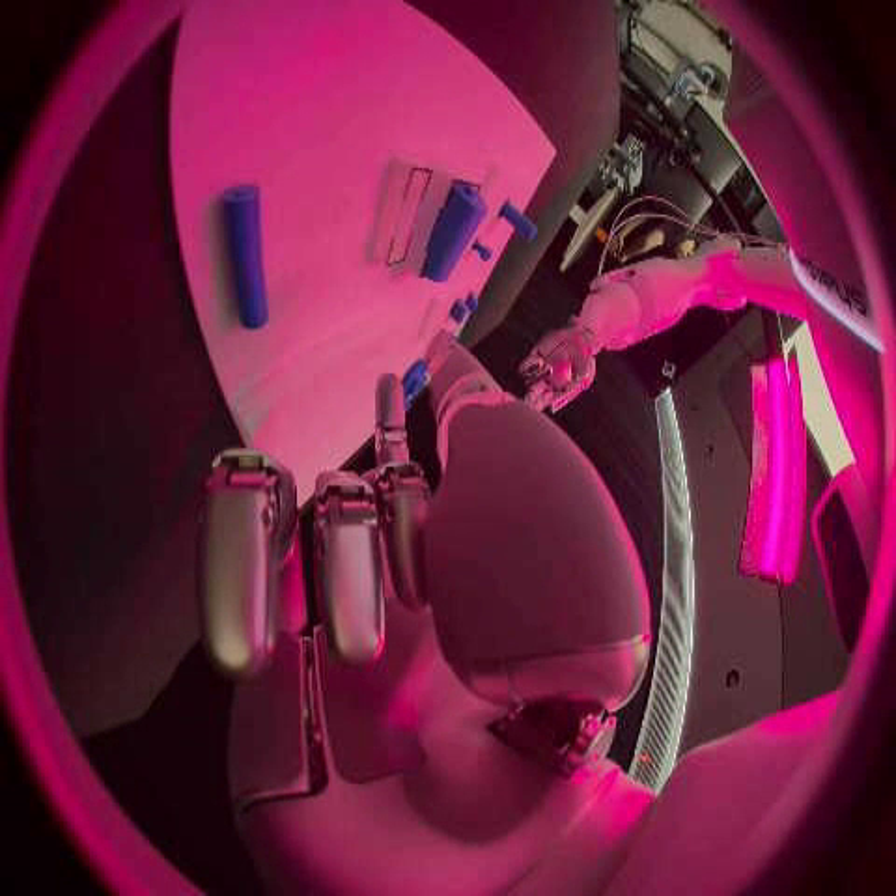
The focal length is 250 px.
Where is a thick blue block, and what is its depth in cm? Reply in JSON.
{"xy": [462, 213], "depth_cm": 13.8}
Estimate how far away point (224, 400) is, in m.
0.115
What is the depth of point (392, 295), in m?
0.200
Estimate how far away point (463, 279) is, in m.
0.293
